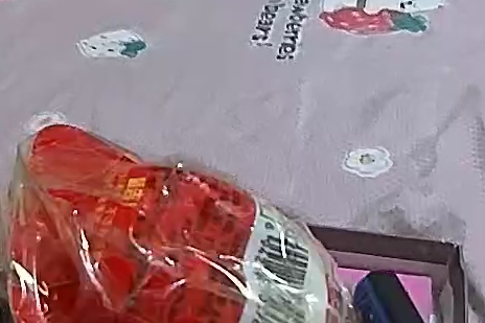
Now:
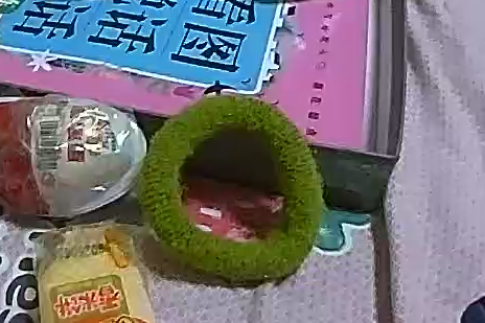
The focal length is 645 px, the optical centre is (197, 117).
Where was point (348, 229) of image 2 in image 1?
out of view
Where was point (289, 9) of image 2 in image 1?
out of view
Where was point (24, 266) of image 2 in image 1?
out of view
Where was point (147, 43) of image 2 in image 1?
out of view
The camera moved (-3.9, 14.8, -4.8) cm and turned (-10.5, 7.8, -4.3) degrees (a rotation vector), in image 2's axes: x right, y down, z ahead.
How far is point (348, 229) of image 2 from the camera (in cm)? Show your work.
Match in image 1: out of view, so can't triangulate
Estimated depth ≈ 29.0 cm
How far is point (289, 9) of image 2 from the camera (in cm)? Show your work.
Match in image 1: out of view, so can't triangulate
Estimated depth ≈ 41.3 cm
